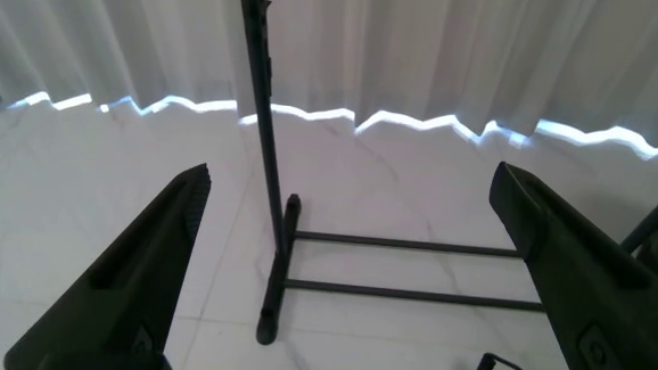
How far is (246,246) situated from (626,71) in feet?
4.112

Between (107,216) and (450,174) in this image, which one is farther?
(450,174)

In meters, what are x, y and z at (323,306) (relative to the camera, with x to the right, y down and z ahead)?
(-0.011, 0.275, 0.828)

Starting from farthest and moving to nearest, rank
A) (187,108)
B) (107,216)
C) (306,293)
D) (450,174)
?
(187,108) → (450,174) → (107,216) → (306,293)

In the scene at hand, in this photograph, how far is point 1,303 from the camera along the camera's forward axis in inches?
31.81

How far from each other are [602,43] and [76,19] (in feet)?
5.353

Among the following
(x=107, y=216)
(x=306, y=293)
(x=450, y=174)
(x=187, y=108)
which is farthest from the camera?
(x=187, y=108)

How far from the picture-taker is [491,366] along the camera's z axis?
71.3 cm

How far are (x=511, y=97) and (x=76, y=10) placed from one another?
144.2 centimetres

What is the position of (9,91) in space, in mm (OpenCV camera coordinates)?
(-1165, -341, 1306)

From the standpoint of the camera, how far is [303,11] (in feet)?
3.699

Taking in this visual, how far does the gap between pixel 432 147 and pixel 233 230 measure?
0.714 m

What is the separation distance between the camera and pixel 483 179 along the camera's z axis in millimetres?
1144

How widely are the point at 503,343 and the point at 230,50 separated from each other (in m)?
1.115

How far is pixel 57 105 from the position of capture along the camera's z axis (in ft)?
4.392

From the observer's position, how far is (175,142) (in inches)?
48.21

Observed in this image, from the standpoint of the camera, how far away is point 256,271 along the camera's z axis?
889 mm

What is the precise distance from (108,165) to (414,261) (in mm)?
961

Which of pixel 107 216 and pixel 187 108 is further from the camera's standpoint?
pixel 187 108

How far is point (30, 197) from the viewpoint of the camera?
1023 millimetres

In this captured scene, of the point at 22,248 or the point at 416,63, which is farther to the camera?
the point at 416,63

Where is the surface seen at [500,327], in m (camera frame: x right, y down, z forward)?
(0.375, 0.312, 0.807)

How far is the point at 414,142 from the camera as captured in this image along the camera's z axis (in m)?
1.275
